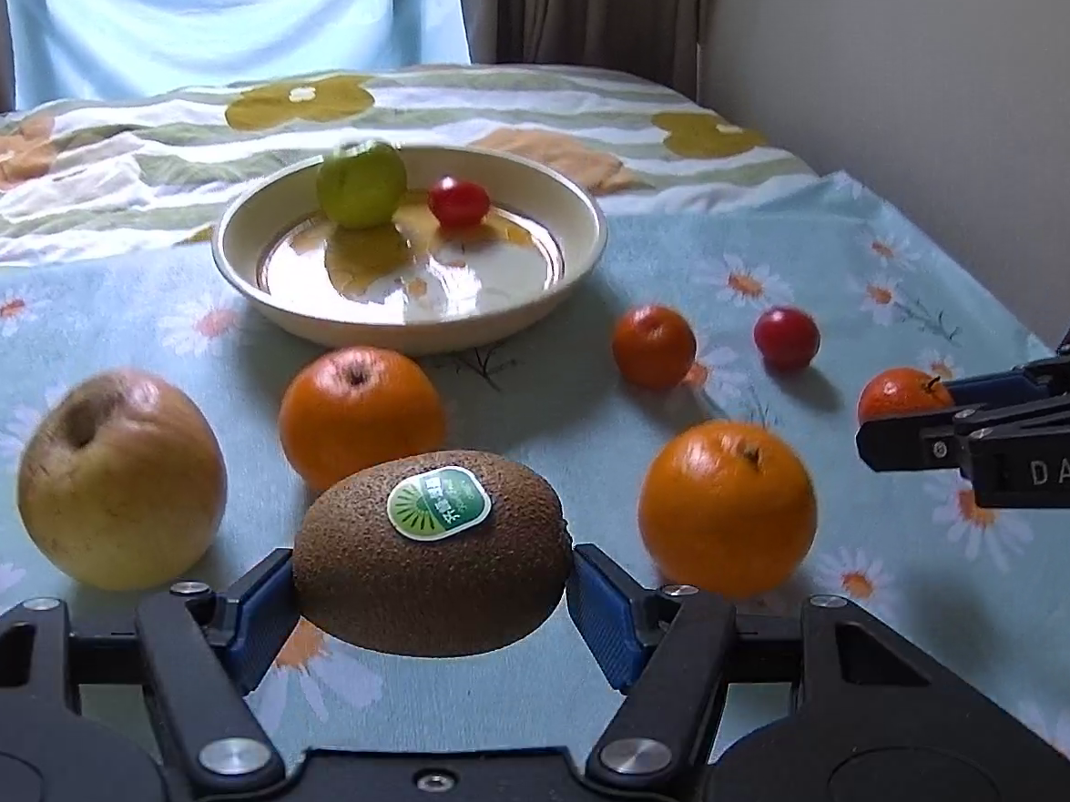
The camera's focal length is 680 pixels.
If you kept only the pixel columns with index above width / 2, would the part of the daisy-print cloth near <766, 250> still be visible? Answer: yes
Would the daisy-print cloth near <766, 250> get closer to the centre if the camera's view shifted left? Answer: no
